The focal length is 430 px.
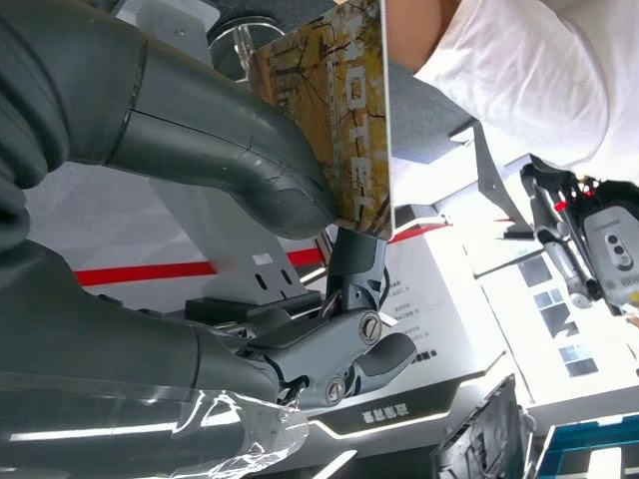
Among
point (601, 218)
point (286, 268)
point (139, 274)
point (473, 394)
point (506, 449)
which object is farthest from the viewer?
point (473, 394)

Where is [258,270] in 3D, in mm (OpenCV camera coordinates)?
(-159, 82, 1119)

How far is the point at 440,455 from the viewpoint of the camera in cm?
240.9

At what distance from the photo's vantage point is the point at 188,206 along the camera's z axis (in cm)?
118.7

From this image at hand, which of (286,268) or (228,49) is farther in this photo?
(228,49)

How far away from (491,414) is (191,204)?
8.753 ft

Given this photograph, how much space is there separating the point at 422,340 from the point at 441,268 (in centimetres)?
96.9

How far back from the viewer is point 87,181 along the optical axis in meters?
2.12

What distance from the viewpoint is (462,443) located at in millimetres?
2544

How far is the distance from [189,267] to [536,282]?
5337mm

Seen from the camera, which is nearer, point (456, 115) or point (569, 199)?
point (569, 199)

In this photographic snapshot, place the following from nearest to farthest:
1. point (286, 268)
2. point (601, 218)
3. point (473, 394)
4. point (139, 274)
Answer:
point (139, 274)
point (286, 268)
point (601, 218)
point (473, 394)

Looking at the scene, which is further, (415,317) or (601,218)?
(415,317)

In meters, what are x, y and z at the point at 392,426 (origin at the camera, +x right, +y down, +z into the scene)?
(0.910, 2.325, 5.280)

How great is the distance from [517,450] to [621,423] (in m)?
0.92

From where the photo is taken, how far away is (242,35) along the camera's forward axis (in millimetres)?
1577

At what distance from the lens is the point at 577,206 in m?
1.60

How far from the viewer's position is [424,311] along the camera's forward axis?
18.130ft

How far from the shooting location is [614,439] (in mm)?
3262

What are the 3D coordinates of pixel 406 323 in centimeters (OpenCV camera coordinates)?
(116.2, 112.4, 569.8)

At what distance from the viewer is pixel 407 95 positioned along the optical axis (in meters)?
2.66

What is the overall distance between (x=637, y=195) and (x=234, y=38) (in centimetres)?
150.6

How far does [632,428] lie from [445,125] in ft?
9.12
